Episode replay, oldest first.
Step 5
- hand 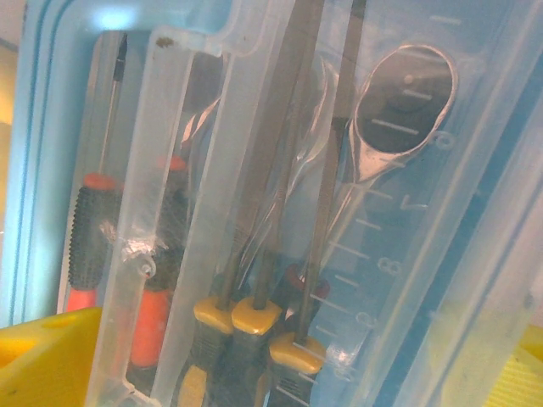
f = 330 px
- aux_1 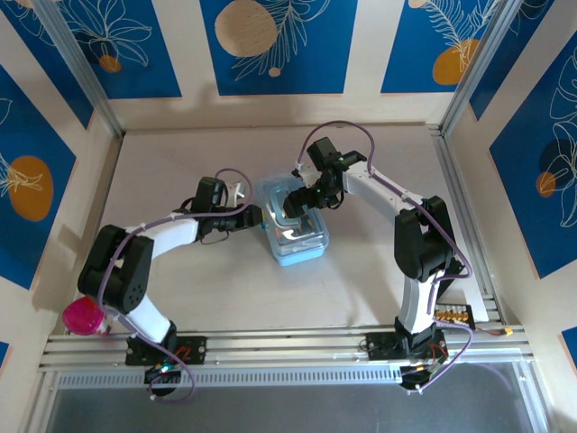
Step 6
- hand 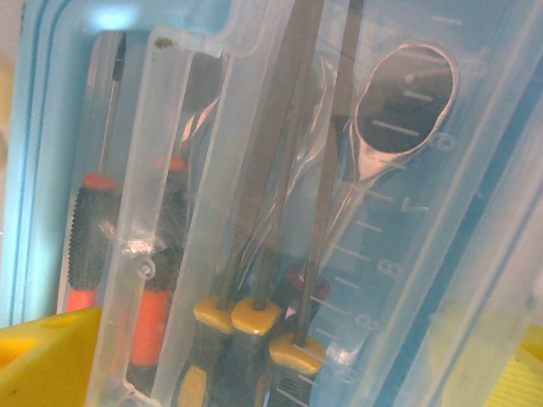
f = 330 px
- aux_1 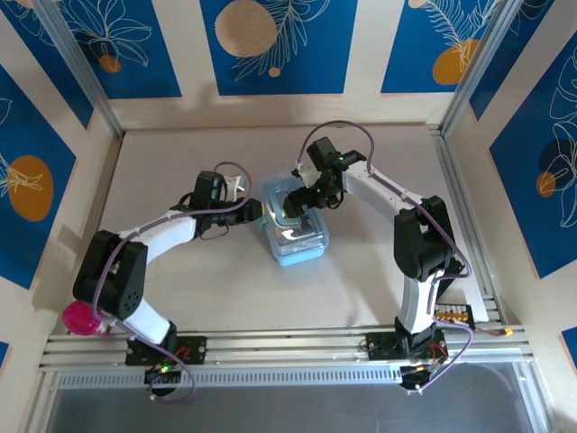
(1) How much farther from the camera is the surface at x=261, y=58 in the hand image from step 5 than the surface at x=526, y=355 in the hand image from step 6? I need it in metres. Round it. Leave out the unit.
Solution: 0.05
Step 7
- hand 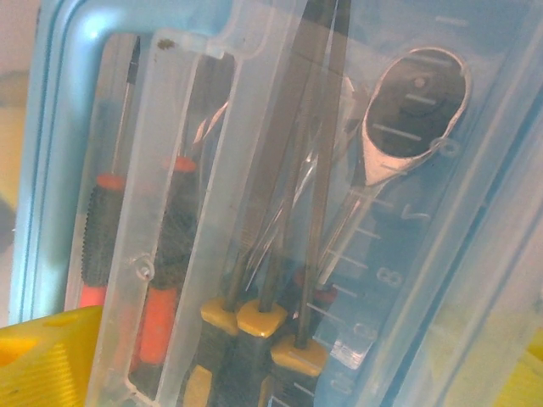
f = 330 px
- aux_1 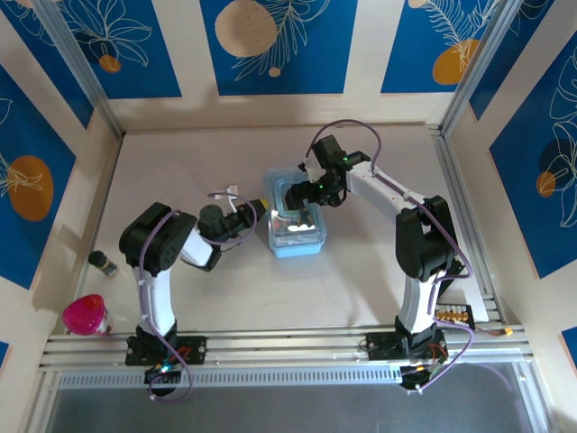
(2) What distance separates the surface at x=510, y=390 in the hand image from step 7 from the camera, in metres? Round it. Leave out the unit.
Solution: 0.06
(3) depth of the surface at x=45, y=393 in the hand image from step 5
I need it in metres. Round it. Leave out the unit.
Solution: 0.07
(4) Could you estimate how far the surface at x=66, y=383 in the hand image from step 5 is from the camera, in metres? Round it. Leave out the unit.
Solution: 0.07
